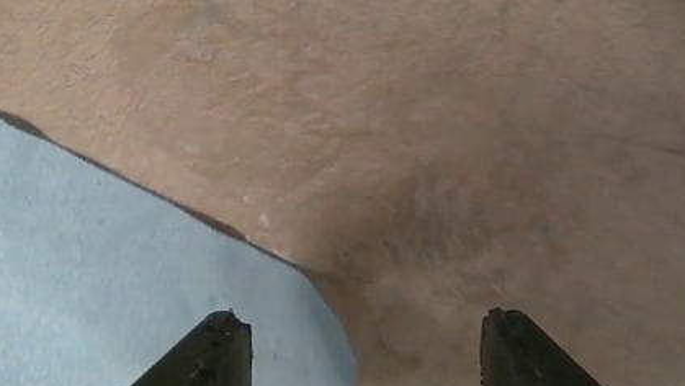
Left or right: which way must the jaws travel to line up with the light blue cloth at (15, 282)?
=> left
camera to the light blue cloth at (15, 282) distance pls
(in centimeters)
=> 11.9 cm or so.
